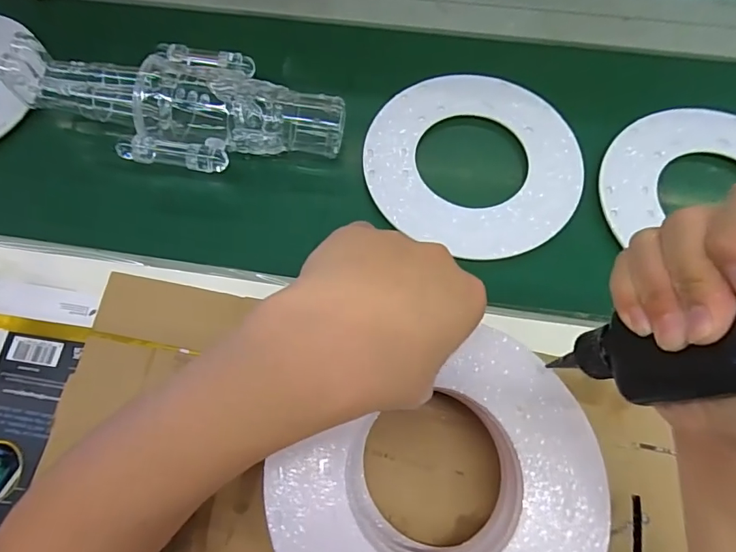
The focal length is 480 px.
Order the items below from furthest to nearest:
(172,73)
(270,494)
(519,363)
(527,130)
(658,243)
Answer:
(527,130) > (172,73) > (519,363) > (270,494) > (658,243)

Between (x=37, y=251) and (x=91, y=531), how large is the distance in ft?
0.836

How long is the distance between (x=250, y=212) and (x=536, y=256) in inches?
10.46

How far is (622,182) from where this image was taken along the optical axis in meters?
0.447

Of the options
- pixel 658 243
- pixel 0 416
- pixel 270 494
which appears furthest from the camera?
pixel 0 416

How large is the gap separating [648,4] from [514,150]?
256 mm

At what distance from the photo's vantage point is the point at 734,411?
193 millimetres

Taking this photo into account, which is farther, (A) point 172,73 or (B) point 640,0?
(B) point 640,0

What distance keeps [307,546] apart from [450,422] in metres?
0.138

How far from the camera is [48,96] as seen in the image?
0.416 m

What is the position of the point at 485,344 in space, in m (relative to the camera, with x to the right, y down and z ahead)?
(0.074, 0.044, 0.312)

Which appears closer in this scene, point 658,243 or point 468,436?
point 658,243

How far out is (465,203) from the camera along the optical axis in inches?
17.11

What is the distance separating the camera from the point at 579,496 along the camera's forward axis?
0.929 feet

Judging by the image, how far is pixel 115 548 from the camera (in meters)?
0.224

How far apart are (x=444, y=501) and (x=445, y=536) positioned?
0.022 m

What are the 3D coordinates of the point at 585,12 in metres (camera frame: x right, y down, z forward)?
(0.229, -0.280, 0.528)

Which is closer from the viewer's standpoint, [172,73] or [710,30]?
[172,73]

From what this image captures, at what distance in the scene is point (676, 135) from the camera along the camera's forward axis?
47.1 cm

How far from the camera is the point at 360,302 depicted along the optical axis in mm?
190

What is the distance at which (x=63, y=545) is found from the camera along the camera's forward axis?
0.734ft

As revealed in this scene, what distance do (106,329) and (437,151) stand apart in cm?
33.3

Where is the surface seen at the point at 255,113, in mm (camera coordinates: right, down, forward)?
(-98, -140, 403)
